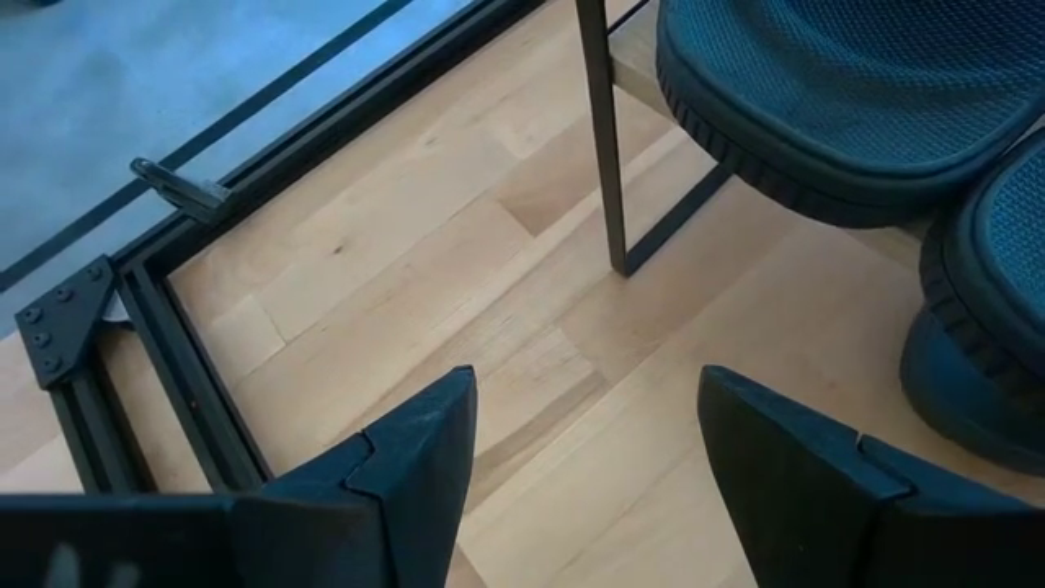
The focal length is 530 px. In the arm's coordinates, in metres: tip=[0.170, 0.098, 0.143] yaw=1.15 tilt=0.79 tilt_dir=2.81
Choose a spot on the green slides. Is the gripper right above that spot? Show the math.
Green slides: at (849, 98)
Going straight down, the gripper lands at: (581, 479)
Error right in the picture ≈ 0.062 m
Error up in the picture ≈ 0.057 m
Picture right, in the arm's axes = (cos(yaw), sin(yaw)) = (cos(1.15), sin(1.15)) = (0.408, 0.913)
Picture up, in the arm's axes = (-sin(yaw), cos(yaw)) = (-0.913, 0.408)
Move = error right × picture right + error up × picture up = 0.062 × (0.408, 0.913) + 0.057 × (-0.913, 0.408) = (-0.027, 0.080) m
Goal = tip + move = (0.170, 0.098) + (-0.027, 0.080) = (0.143, 0.178) m
Distance to move = √((-0.027)² + 0.080²) = 0.084 m
Lined up (within 0.02 m)? 0.084 ≥ 0.02, so no
